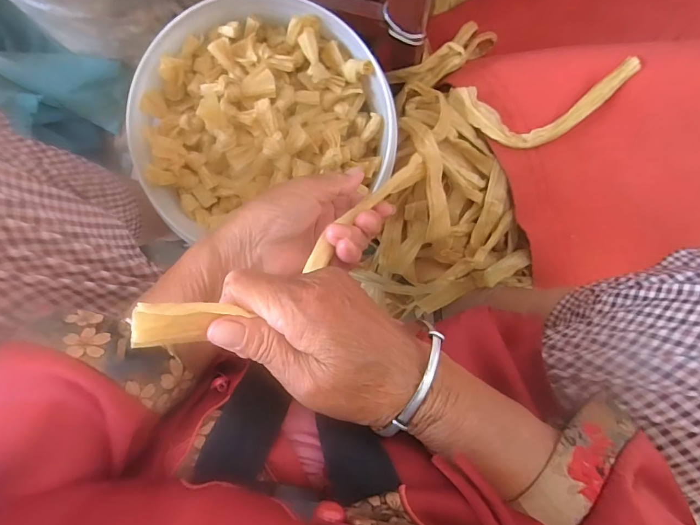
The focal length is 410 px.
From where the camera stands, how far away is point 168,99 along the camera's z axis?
0.430 metres

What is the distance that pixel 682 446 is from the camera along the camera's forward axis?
10.40 inches

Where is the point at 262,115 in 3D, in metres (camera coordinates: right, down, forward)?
(-0.082, -0.139, 0.388)

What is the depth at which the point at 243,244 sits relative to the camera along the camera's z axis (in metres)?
0.262

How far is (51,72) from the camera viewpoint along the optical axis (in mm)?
558

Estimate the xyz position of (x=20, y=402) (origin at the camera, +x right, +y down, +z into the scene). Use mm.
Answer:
(-165, 70, 204)

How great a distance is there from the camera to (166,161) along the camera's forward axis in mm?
414

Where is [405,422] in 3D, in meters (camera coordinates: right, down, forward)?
(0.028, 0.080, 0.207)

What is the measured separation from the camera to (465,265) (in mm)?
524

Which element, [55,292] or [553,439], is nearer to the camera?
[553,439]

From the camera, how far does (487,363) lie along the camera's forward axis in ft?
1.108

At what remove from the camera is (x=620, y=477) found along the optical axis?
0.711 ft

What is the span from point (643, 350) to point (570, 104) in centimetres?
29.9

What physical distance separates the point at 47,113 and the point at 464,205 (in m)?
0.586

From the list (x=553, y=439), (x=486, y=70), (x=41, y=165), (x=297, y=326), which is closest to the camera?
(x=297, y=326)

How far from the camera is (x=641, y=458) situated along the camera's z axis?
0.237 metres

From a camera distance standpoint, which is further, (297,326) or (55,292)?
(55,292)

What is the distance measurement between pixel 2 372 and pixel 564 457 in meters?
0.296

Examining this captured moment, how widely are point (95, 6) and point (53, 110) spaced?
220mm

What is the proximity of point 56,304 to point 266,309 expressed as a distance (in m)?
0.168

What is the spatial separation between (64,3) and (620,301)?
60.0 cm

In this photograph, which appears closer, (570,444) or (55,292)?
(570,444)

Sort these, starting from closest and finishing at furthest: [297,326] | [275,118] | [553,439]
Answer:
[297,326] → [553,439] → [275,118]
